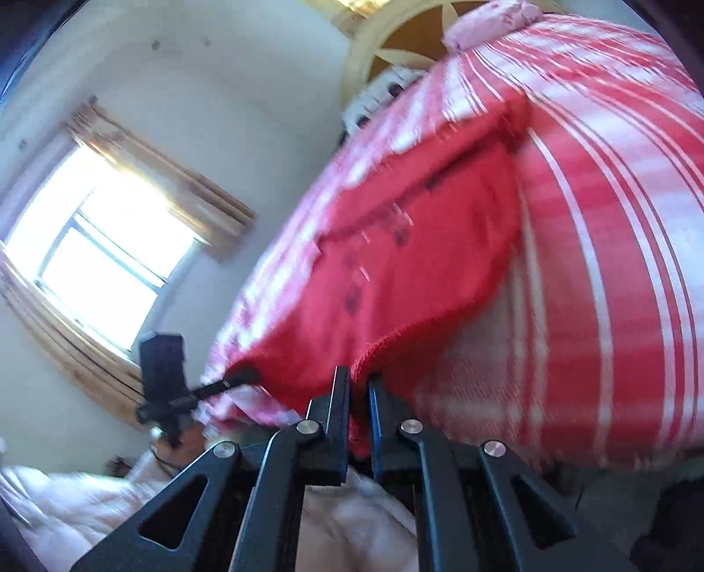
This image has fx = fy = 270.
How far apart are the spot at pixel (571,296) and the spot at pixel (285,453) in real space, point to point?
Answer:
Estimated: 16.4 cm.
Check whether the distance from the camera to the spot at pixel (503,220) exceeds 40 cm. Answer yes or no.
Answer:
no
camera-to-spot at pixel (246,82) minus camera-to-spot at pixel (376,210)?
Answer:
My estimate is 120.3 cm.
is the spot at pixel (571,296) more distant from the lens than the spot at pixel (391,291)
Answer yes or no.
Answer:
no
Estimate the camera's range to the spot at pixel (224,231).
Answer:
Somewhere near 149.3 cm.
